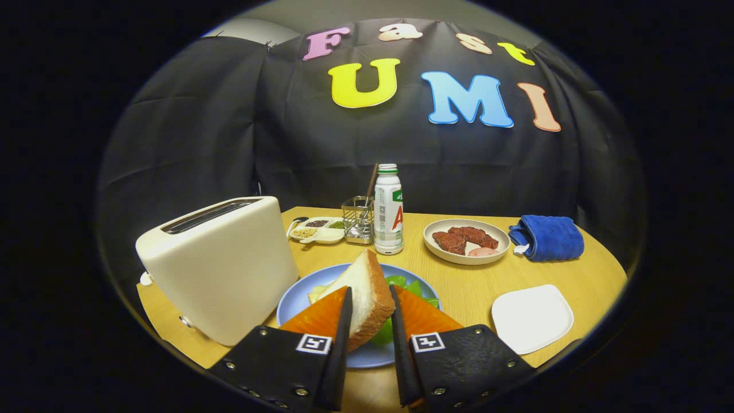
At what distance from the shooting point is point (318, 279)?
0.271 m

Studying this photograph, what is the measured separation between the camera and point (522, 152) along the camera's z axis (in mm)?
506

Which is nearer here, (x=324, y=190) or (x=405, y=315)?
(x=405, y=315)

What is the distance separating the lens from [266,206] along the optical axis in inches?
8.59

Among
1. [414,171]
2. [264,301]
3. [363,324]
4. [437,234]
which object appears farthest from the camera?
[414,171]

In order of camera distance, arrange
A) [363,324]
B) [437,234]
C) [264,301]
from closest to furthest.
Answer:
1. [363,324]
2. [264,301]
3. [437,234]

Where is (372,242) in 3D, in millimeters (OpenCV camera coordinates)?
(0, 90, 440)

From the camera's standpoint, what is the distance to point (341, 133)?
25.68 inches

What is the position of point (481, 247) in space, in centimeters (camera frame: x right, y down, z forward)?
(23.9, 9.5, 34.7)

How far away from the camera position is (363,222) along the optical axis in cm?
43.8

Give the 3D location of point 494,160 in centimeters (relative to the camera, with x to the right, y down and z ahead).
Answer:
(45.8, -21.1, 56.1)

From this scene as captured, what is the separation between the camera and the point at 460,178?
62.3cm

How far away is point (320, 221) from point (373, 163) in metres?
0.315

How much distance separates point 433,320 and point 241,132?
982mm

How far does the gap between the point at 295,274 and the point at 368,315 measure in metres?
0.233

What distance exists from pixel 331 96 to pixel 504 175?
0.780 meters

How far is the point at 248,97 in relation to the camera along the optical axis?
1.897 feet

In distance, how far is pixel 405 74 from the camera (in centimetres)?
53.6

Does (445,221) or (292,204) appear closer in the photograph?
(445,221)

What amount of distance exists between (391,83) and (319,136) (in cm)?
39.2

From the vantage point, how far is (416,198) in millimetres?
681

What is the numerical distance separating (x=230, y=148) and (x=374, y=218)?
76.6 centimetres

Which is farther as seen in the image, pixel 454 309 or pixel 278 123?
pixel 278 123
